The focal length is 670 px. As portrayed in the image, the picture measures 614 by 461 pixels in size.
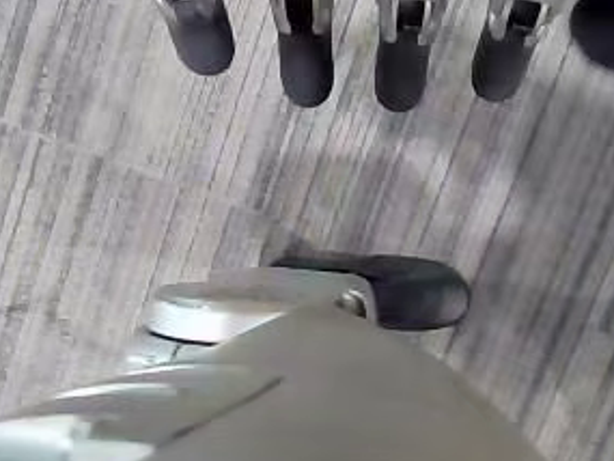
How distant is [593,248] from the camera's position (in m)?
0.55

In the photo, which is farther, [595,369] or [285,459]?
[595,369]

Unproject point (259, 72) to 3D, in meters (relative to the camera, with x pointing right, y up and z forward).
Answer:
(-0.036, 0.126, 0.555)

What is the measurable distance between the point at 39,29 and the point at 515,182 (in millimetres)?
403

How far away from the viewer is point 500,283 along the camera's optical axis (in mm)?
552

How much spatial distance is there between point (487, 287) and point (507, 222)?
57 millimetres

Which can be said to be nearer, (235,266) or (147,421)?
(147,421)

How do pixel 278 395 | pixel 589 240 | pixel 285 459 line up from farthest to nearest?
1. pixel 589 240
2. pixel 278 395
3. pixel 285 459

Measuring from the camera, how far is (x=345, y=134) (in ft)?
1.81

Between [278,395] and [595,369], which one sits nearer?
[278,395]

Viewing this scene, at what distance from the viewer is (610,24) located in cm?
8.2

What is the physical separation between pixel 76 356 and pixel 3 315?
0.226 feet

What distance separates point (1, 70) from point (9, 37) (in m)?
0.03

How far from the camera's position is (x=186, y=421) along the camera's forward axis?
140mm

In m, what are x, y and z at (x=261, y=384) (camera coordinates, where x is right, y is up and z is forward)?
(-0.011, -0.038, 0.160)

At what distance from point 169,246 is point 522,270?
0.30 metres

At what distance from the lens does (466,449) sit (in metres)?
0.14

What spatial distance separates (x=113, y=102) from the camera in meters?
0.56

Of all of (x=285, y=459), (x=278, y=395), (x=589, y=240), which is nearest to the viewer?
(x=285, y=459)

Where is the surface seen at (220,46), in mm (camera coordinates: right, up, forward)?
(-23, 49, 188)

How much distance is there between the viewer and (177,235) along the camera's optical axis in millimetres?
565

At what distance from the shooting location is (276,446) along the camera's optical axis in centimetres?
12.9

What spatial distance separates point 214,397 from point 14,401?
1.629 ft
